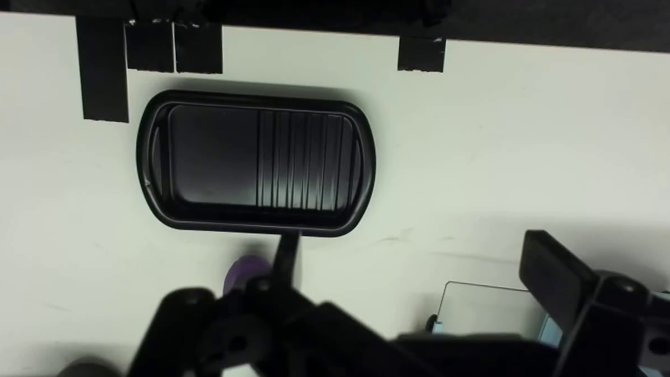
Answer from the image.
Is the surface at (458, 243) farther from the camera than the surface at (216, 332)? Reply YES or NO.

YES

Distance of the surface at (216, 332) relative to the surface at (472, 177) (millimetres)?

425 mm

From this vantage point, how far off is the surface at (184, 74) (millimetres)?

443 mm

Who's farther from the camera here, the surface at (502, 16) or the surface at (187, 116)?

the surface at (502, 16)

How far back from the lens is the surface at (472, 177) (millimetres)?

484 mm

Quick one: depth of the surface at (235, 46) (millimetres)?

437 mm

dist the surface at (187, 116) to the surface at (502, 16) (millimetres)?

1053 mm

